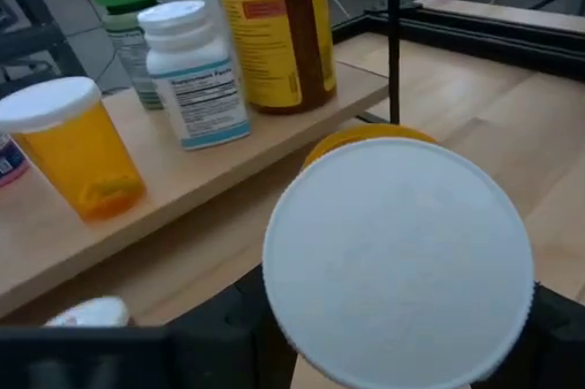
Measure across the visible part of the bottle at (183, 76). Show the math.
Real span ~ 4.6 cm
Opposite edges: (156, 85), (231, 61)
Span in the image = sqrt((231 - 156)**2 + (85 - 61)**2) = 79 px
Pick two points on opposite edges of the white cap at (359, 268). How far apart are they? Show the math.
Real span ~ 4.4 cm
Opposite edges: (263, 268), (533, 268)
Span in the image = 533 - 263 = 270 px
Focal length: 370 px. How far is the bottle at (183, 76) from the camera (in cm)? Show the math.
Distance = focal length * real span / span in the image = 370 * 4.6 / 79 = 21.5 cm
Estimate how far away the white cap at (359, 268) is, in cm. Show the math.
Distance = focal length * real span / span in the image = 370 * 4.4 / 270 = 6.0 cm
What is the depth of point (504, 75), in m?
0.393
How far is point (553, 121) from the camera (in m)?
0.318
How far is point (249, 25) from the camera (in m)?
0.231
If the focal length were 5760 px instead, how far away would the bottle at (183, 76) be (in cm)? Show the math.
Distance = focal length * real span / span in the image = 5760 * 4.6 / 79 = 335.4 cm
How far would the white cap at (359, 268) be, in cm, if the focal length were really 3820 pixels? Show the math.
Distance = focal length * real span / span in the image = 3820 * 4.4 / 270 = 62.3 cm
